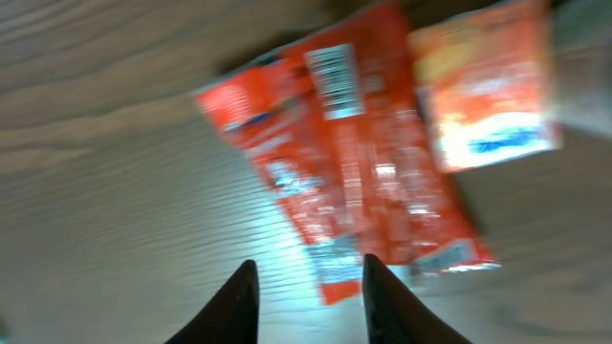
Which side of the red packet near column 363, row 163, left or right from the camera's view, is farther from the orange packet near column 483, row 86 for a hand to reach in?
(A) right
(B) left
(B)
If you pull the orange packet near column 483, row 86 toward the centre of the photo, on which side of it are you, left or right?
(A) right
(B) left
(B)
